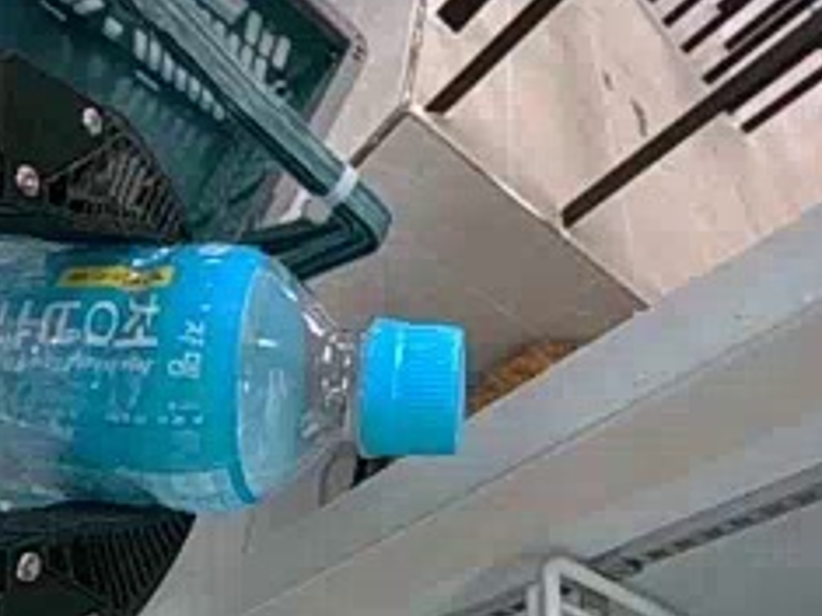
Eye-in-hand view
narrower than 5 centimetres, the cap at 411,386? Yes
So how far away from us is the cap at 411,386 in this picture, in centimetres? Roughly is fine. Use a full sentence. The cap at 411,386 is at a depth of 18 centimetres.
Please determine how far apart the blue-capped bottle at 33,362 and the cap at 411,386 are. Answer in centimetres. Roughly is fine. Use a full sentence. The cap at 411,386 lies at a distance from the blue-capped bottle at 33,362 of about 9 centimetres.
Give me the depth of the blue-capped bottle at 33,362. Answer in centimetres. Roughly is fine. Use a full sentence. In this image, the depth of the blue-capped bottle at 33,362 is roughly 17 centimetres.
